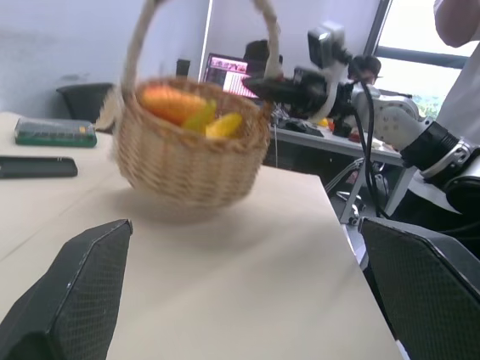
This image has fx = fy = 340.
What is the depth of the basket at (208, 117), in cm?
40.5
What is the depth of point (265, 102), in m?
0.44
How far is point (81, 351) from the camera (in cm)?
6.4
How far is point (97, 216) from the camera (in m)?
0.42
